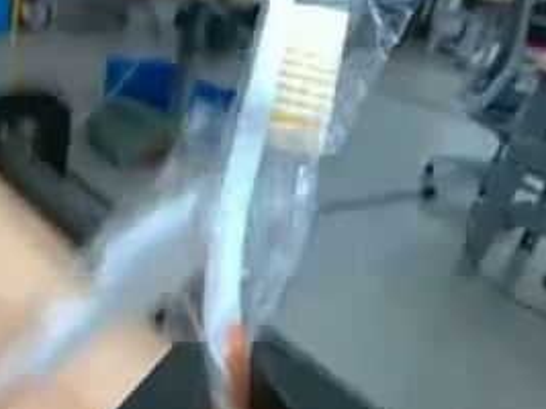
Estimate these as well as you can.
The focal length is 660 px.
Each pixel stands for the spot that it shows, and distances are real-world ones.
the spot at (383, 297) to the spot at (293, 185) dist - 2.2 m
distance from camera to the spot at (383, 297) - 2.3 m
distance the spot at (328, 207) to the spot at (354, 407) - 2.8 m
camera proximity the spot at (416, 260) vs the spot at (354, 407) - the spot at (354, 407)
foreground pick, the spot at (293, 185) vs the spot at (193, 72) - the spot at (293, 185)
